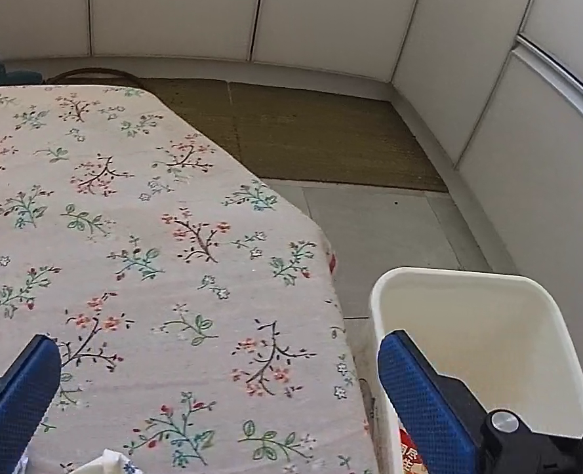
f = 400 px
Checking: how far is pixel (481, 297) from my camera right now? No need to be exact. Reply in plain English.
Maybe 36 cm.
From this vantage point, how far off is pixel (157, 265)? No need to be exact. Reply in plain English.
The camera is 28 cm from pixel (157, 265).
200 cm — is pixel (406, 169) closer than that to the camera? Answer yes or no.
yes
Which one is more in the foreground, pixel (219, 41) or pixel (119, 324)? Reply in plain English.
The closer one is pixel (119, 324).
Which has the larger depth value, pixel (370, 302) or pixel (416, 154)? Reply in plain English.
That would be pixel (416, 154).
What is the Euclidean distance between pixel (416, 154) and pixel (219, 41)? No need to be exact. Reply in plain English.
That's roughly 56 cm.
